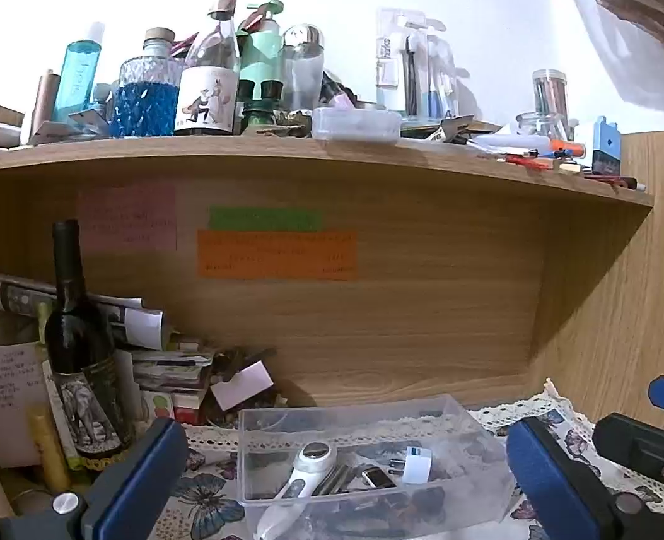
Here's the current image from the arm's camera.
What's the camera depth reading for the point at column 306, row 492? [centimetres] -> Approx. 33.8 centimeters.
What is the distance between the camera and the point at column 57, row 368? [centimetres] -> Approx. 28.0 centimeters.
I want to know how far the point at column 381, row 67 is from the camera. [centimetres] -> Approx. 44.5 centimeters.
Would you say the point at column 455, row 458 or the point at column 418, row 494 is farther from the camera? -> The point at column 455, row 458.
